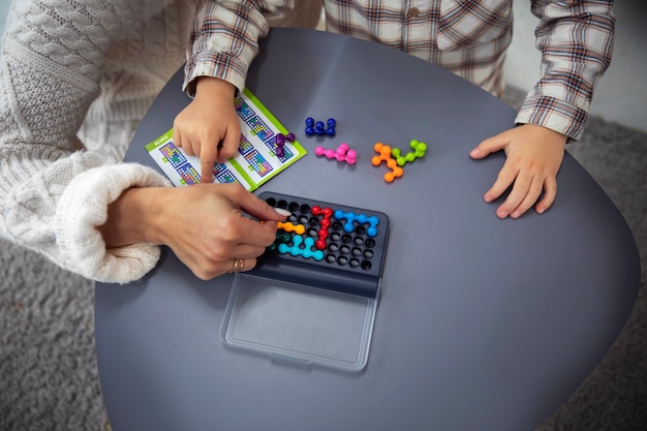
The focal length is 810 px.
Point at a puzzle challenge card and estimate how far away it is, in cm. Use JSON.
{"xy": [249, 151], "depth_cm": 74.8}
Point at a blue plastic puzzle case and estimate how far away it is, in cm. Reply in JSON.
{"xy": [312, 287], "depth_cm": 70.0}
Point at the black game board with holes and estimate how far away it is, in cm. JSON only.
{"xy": [327, 246], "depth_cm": 69.8}
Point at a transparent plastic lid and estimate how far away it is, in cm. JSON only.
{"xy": [300, 324], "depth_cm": 69.3}
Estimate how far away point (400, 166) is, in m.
0.73
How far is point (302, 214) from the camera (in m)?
0.71
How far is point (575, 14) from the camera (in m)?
0.78
